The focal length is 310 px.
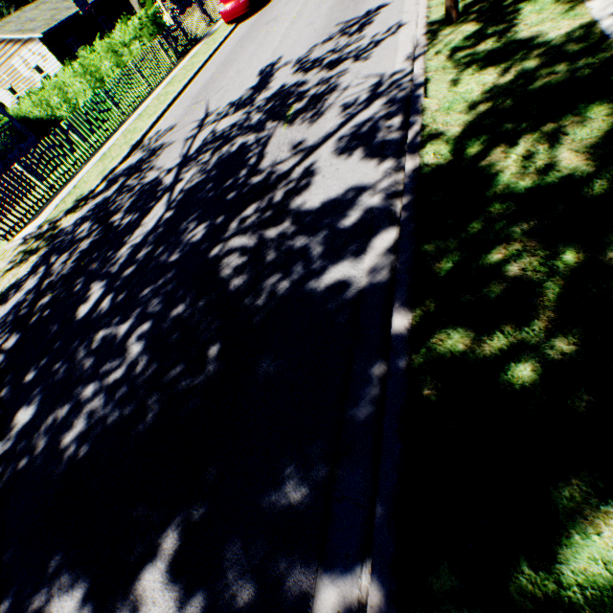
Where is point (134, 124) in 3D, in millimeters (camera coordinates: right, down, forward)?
(-6648, -7055, 11852)

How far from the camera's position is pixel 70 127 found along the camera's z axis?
11.6 meters

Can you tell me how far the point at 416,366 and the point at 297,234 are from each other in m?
2.36

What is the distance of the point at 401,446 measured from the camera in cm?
204

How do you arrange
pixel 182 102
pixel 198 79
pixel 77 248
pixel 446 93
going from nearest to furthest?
pixel 446 93, pixel 77 248, pixel 182 102, pixel 198 79

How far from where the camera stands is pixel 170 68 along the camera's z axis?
1638 centimetres

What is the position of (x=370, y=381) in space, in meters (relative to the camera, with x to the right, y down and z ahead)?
(0.52, 0.61, 2.50)

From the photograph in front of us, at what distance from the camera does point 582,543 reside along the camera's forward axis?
4.89ft

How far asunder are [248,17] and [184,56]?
3897 millimetres

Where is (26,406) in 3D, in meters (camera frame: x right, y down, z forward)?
(-3.98, 1.42, 4.35)

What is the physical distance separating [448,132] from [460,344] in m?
2.78

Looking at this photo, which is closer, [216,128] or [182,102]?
[216,128]

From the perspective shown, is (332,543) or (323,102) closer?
(332,543)

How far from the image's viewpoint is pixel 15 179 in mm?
10086

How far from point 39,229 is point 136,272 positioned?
6.55 metres

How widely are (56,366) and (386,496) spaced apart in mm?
5034

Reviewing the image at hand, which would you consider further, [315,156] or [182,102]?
[182,102]

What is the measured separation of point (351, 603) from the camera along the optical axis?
5.94ft

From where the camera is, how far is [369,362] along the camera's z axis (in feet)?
8.51

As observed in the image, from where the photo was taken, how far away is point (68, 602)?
8.25 feet

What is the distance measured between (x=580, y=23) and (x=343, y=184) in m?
3.39

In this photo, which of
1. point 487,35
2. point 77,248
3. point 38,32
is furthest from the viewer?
point 38,32

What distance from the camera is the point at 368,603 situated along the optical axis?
5.56ft
